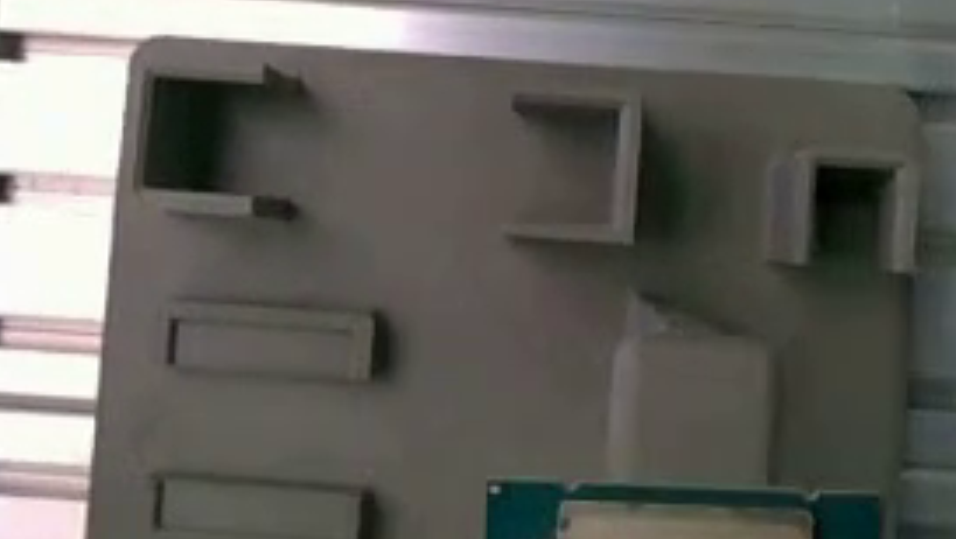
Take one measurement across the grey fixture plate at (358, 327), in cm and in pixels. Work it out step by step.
True size ≈ 21.6 cm
Edge pixels: (100, 407), (897, 460)
Size in pixels = √((897 - 100)² + (460 - 407)²) = 799 px
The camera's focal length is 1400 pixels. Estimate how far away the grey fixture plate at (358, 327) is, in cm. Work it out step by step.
Depth = focal length × true size / size in pixels = 1400 × 21.6 / 799 = 37.8 cm
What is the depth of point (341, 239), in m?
0.38
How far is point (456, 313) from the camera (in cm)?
37.8
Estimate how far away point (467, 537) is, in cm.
37.4
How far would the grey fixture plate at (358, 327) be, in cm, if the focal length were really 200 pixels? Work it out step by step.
Depth = focal length × true size / size in pixels = 200 × 21.6 / 799 = 5.4 cm
